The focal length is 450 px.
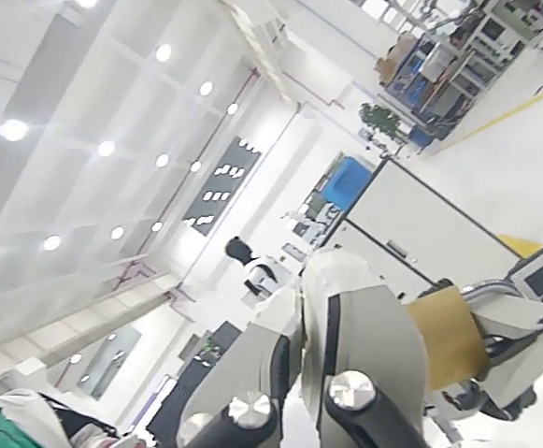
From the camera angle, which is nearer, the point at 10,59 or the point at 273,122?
the point at 10,59

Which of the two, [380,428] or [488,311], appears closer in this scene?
[380,428]

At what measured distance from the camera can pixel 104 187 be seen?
5631mm

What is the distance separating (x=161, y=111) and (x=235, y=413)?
5983 mm

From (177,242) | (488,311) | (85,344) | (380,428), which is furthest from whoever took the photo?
(177,242)

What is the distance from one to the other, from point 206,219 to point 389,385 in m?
6.355

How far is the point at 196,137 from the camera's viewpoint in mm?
6398

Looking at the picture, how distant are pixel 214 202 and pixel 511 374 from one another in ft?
20.450

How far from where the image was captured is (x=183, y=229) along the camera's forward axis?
21.194 ft

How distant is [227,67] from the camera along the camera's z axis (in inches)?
249.57

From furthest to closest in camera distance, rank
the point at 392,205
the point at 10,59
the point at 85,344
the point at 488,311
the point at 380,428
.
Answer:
the point at 85,344 → the point at 10,59 → the point at 392,205 → the point at 488,311 → the point at 380,428

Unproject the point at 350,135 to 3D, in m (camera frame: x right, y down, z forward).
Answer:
(1.093, -1.171, 6.013)

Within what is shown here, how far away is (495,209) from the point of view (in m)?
3.036

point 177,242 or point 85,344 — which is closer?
point 85,344

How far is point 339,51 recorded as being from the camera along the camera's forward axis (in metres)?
5.634

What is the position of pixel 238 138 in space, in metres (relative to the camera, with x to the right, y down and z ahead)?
(-0.391, -1.172, 6.312)

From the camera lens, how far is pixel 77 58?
14.287 ft

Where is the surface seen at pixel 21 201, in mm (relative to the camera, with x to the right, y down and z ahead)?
(-2579, -252, 4717)

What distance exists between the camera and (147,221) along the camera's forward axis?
6.484 meters

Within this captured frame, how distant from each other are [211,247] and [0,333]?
2.858 meters

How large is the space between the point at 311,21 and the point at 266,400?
6.085 metres

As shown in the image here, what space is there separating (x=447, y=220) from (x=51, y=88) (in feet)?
12.574

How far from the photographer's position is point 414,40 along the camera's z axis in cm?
576.7
